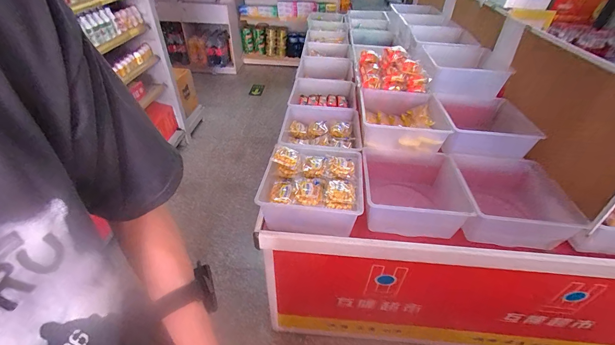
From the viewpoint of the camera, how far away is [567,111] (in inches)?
40.36

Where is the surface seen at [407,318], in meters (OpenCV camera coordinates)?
(0.397, 0.576, 1.152)

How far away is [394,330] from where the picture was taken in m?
1.24

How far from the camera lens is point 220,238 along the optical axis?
1718mm

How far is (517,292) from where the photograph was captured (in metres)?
0.97

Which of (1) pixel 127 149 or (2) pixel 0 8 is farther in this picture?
(1) pixel 127 149

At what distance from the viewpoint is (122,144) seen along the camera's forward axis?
0.988 ft

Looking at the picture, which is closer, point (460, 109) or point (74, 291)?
point (74, 291)

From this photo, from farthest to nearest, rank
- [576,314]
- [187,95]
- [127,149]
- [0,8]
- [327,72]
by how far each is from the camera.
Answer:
[187,95]
[327,72]
[576,314]
[127,149]
[0,8]

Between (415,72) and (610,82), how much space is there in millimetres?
564

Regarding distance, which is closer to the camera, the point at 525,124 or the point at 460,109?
the point at 525,124

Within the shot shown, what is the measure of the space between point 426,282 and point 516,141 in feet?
1.82

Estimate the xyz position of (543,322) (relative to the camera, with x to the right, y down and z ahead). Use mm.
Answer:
(892, 570, 1103)

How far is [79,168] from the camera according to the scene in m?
0.26

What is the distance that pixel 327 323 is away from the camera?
122.8 centimetres

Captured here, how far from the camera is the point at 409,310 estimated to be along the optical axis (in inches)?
44.06

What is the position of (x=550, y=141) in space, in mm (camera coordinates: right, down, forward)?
(941, -121, 1131)

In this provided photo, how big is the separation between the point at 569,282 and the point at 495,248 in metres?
0.32

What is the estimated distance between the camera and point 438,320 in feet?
3.73

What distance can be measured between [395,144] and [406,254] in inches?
14.74

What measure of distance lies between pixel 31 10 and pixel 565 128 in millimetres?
1426

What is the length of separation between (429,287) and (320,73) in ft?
3.82

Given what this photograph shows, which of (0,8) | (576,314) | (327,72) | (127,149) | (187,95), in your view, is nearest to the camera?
(0,8)
